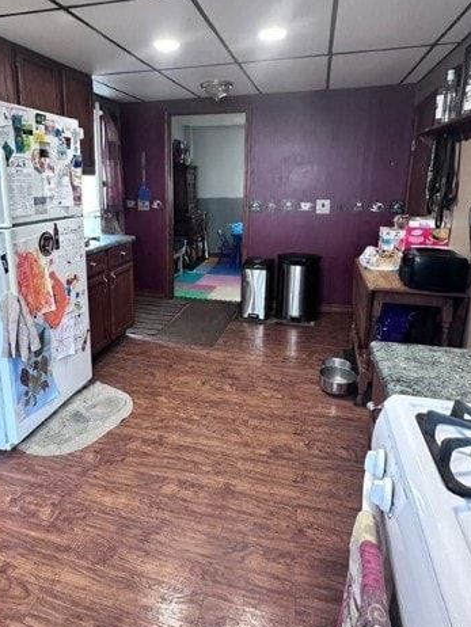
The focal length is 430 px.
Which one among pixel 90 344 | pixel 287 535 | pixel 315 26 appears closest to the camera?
pixel 287 535

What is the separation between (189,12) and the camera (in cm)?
207

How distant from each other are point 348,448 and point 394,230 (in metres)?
1.67

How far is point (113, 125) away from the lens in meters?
4.34

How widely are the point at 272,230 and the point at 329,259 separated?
26.4 inches

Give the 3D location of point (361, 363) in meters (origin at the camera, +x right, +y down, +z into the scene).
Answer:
(0.76, 0.29, 2.85)

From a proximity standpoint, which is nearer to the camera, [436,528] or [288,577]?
[436,528]

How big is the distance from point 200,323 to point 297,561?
2660mm

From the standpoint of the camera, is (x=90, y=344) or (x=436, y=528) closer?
(x=436, y=528)

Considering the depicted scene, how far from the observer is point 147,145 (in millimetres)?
4560

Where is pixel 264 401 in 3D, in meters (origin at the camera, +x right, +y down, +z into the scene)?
(0.16, 0.54, 2.88)

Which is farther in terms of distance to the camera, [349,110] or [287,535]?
[349,110]

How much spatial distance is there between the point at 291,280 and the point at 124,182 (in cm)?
220

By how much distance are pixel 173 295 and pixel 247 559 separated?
3576 mm

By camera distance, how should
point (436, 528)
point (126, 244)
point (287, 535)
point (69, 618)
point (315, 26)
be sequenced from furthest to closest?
point (126, 244)
point (315, 26)
point (287, 535)
point (69, 618)
point (436, 528)

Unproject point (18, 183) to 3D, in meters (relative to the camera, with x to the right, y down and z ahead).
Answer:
(-1.07, -0.64, 1.95)

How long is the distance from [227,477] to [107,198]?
3.19 metres

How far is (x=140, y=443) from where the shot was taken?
237 cm

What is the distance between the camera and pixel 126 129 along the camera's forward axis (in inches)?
179

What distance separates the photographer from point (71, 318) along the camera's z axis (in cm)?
254

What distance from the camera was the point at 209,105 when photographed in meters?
4.33

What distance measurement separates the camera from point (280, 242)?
15.4 feet

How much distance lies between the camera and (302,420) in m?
2.69
